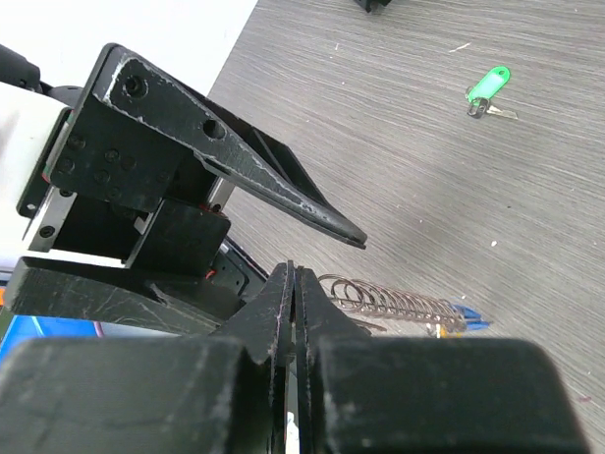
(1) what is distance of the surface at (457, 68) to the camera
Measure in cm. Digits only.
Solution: 44.9
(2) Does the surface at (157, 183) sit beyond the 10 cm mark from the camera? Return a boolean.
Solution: True
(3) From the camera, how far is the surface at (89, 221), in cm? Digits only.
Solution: 17.9
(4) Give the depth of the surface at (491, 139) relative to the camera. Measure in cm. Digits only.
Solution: 40.9
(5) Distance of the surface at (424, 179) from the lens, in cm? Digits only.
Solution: 44.3
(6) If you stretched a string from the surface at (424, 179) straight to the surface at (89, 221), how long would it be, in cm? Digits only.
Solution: 36.1
